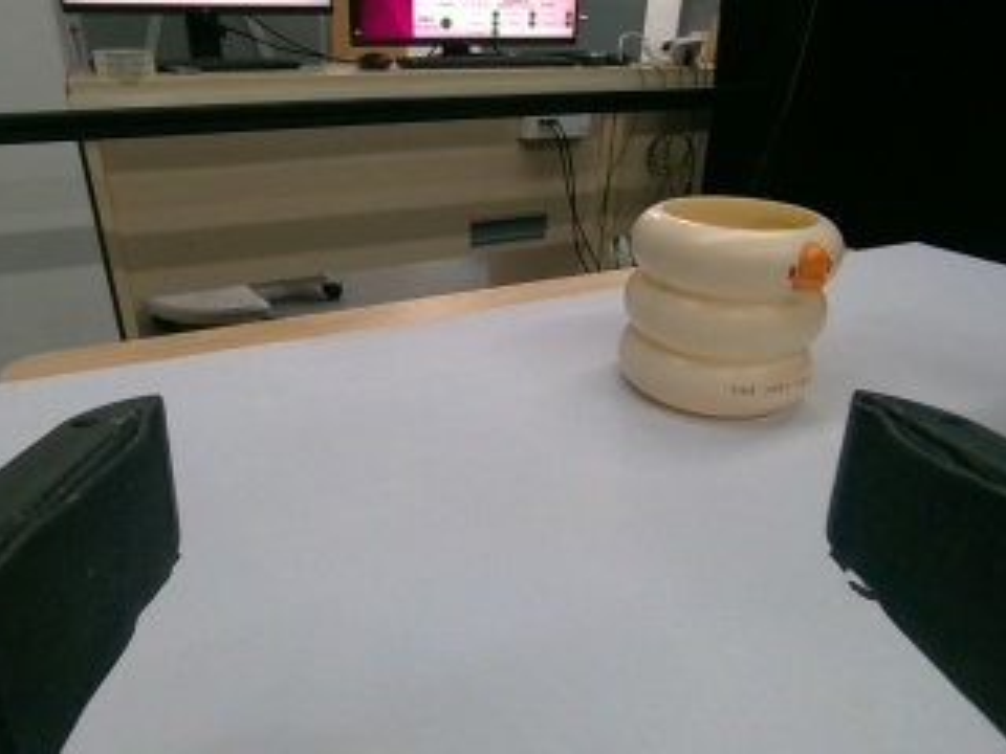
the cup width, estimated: 3.9 in
